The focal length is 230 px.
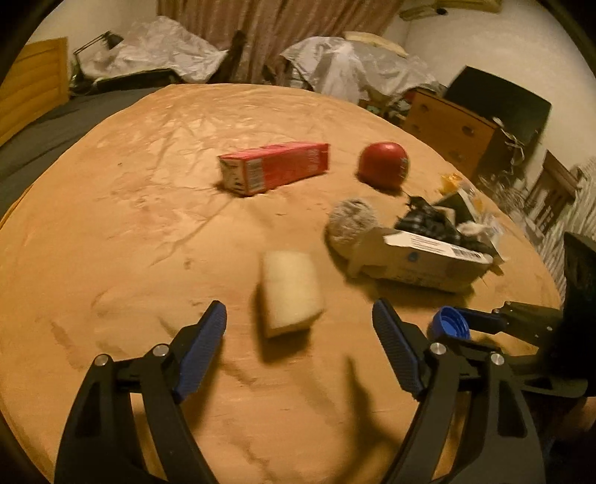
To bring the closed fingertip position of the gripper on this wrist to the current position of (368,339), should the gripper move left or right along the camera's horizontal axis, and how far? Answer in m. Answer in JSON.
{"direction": "right", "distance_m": 0.046}

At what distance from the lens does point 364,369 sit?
122mm

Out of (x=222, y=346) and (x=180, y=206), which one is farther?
(x=180, y=206)

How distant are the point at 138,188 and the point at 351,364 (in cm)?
25.8

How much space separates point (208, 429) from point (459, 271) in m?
0.216

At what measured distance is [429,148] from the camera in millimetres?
670

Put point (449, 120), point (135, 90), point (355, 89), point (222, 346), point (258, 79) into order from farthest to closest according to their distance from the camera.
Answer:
point (258, 79) > point (355, 89) > point (449, 120) > point (135, 90) > point (222, 346)

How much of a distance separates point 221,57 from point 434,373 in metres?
2.148

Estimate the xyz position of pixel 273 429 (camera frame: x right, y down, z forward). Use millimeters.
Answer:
(-14, 93, 88)

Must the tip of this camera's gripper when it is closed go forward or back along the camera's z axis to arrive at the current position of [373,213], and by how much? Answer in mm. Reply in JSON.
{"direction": "forward", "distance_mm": 49}

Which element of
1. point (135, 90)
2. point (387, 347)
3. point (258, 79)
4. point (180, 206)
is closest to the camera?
point (387, 347)

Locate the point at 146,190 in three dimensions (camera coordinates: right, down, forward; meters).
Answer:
(-0.163, -0.060, 0.196)

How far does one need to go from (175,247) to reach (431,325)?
20.9 centimetres

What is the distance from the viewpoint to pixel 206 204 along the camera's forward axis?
19.7cm

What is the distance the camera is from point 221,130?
1.167 ft

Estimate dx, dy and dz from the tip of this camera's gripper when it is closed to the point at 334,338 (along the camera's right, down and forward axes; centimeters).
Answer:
(2.1, 2.3, 0.4)

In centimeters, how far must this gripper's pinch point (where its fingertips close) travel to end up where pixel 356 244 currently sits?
7.2

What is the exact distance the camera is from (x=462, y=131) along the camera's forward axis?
0.997 metres

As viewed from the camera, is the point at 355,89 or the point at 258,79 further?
the point at 258,79

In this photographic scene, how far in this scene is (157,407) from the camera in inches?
1.71

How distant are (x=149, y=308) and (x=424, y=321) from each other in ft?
0.657

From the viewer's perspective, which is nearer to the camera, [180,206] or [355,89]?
[180,206]

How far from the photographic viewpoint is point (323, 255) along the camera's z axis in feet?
0.604

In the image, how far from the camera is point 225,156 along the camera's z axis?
20.8cm

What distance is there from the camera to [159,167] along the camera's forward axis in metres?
0.233

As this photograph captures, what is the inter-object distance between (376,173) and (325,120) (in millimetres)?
389

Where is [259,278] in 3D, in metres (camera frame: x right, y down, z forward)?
(-0.028, 0.021, 0.153)
